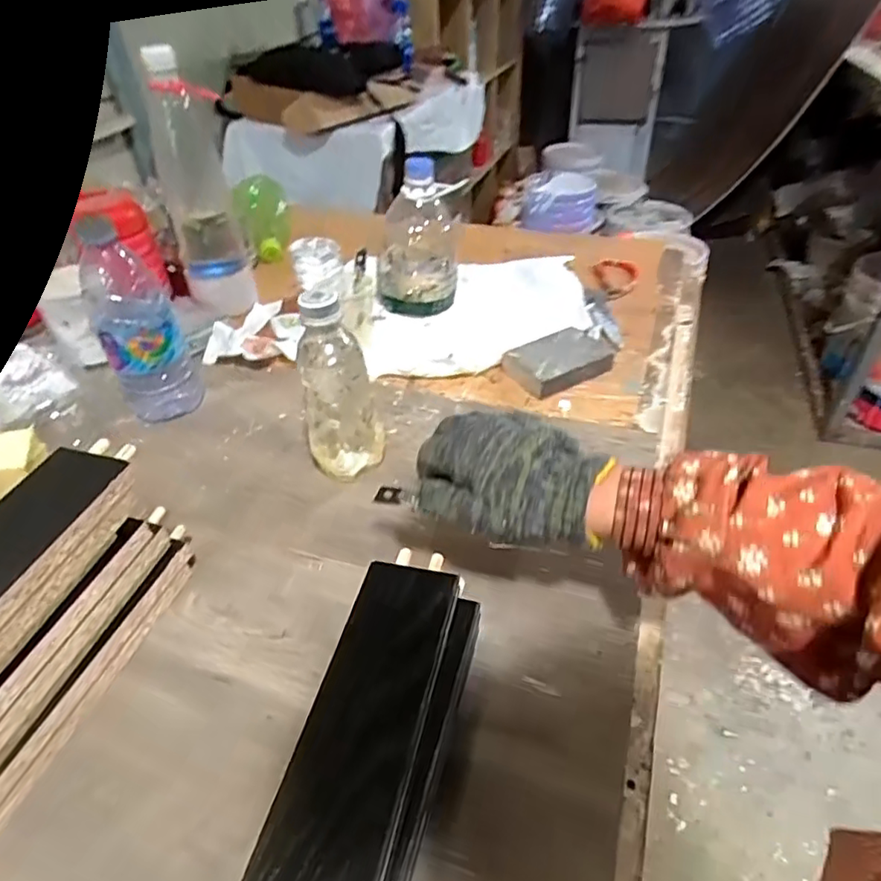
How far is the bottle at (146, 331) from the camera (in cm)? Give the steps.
Edges: (91, 215), (173, 420)
True size ~ 20.6 cm
Size in pixels = sqrt((173 - 91)**2 + (420 - 215)**2) = 221 px
Focal length ~ 590 px
Distance = focal length * true size / size in pixels = 590 * 20.6 / 221 = 55.0 cm
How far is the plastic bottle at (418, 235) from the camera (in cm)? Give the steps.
Edges: (420, 155), (416, 316)
True size ~ 19.6 cm
Size in pixels = sqrt((420 - 416)**2 + (316 - 155)**2) = 161 px
Distance = focal length * true size / size in pixels = 590 * 19.6 / 161 = 71.8 cm
